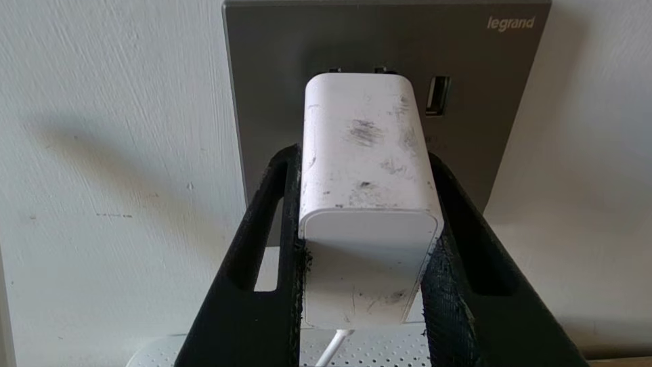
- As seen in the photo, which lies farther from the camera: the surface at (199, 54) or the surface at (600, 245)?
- It would be the surface at (600, 245).
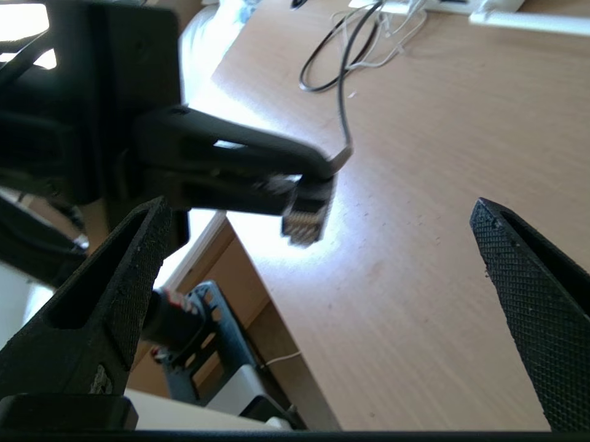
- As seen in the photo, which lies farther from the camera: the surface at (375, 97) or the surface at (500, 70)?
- It would be the surface at (375, 97).
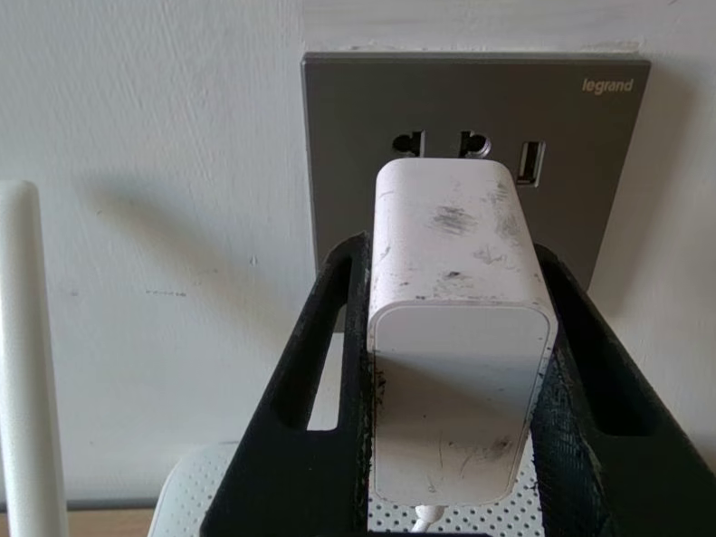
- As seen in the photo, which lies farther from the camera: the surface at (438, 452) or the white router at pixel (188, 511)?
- It would be the white router at pixel (188, 511).
